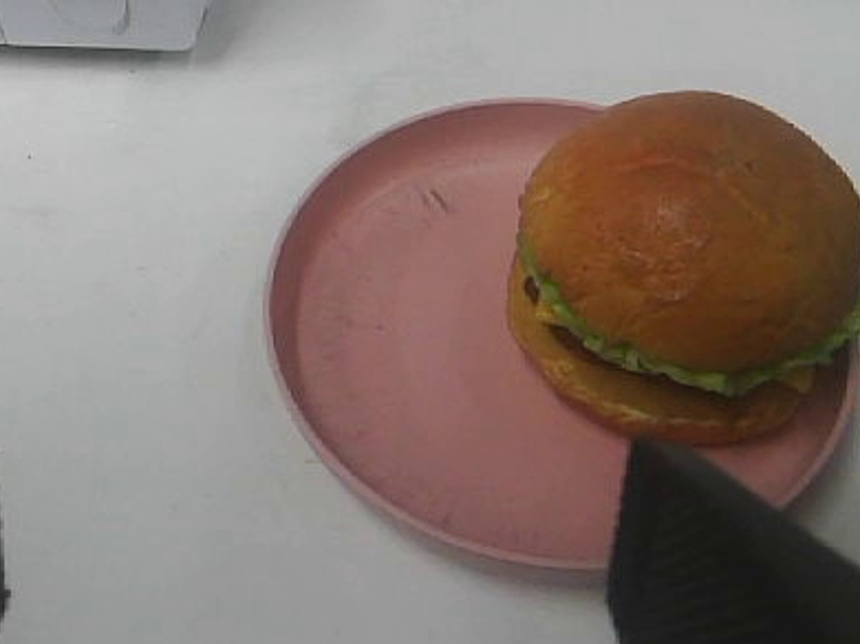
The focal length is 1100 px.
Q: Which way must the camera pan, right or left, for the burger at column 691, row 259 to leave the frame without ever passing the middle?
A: Left.
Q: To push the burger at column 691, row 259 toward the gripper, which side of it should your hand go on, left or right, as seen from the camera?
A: Right.
